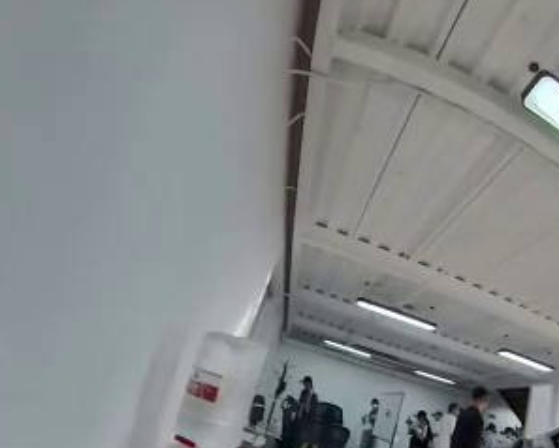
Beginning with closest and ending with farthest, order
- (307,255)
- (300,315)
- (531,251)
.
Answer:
(531,251) < (307,255) < (300,315)

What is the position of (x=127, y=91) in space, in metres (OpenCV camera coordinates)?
(-0.350, -0.319, 0.661)

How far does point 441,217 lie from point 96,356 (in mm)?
2526

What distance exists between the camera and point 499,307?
2.644 metres

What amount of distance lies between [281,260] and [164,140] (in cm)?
290.2

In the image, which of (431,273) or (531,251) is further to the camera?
(431,273)

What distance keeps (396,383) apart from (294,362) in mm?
2039

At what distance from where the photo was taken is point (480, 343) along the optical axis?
12.491ft

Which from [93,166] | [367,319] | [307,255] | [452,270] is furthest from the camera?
[367,319]

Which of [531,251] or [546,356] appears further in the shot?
[546,356]

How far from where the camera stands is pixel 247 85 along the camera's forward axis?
125.1 centimetres

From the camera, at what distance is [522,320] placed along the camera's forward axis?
2565 mm

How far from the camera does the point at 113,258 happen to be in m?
0.758

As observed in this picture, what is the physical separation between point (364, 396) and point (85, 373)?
510.0cm

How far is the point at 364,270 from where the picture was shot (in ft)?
11.456

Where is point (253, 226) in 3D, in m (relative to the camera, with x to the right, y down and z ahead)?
(-0.178, 0.017, 2.003)

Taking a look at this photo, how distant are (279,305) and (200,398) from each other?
4.069 metres

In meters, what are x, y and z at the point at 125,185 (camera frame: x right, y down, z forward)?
(-0.395, -0.114, 0.747)

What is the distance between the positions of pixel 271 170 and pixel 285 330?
13.227 feet

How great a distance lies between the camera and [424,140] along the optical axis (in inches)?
72.70

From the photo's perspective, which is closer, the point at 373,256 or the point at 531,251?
the point at 531,251

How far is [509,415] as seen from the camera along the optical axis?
3344 millimetres

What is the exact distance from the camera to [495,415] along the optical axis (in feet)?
11.189
